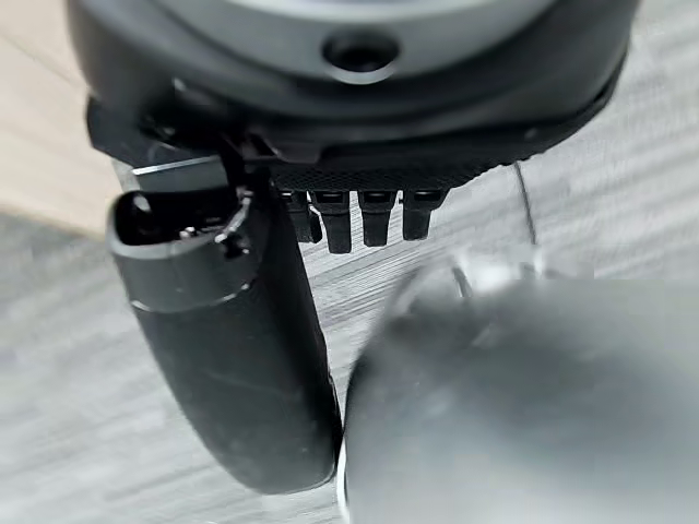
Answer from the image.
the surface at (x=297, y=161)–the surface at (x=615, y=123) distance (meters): 0.704
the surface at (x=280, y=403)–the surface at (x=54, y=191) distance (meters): 0.731
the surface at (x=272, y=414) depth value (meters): 0.085
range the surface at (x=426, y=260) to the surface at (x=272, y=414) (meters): 0.546
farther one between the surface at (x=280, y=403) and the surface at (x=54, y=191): surface at (x=54, y=191)
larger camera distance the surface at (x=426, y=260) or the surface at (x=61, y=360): surface at (x=61, y=360)
